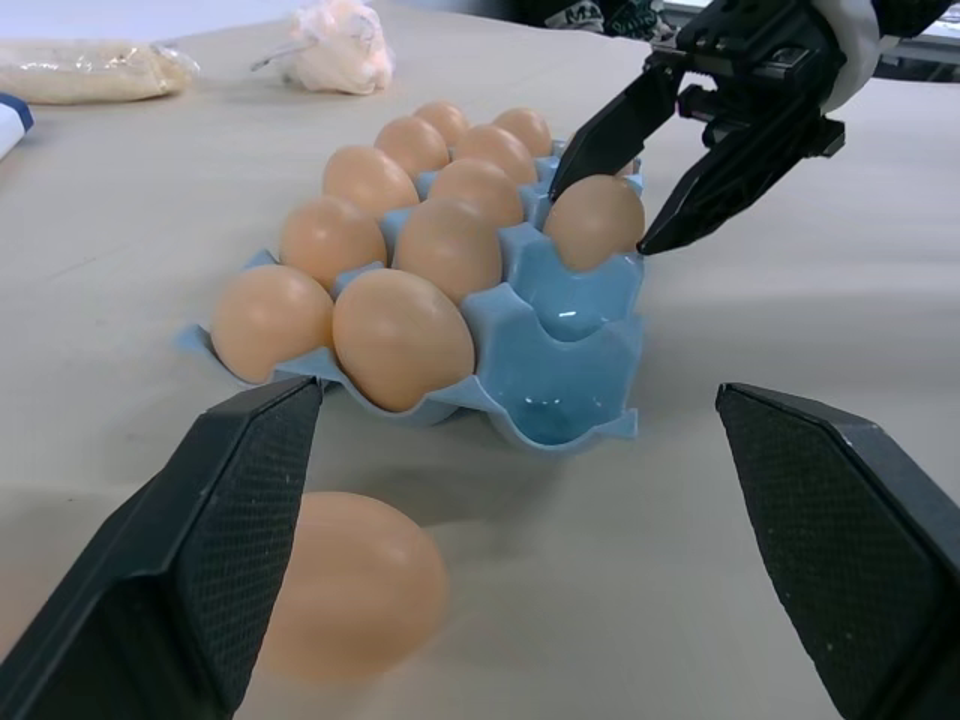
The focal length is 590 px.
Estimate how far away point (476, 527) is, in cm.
16.6
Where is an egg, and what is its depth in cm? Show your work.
Pixel: (401, 336)
Opposite edges: (363, 273), (429, 391)
Apparent size = √((429 − 363)² + (391 − 273)²) = 135 px
Real size ≈ 4.2 cm
Distance from the camera = focal length × real size ÷ apparent size = 590 × 4.2 ÷ 135 = 18.4 cm
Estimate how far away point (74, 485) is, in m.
0.17
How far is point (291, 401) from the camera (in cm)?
8.9
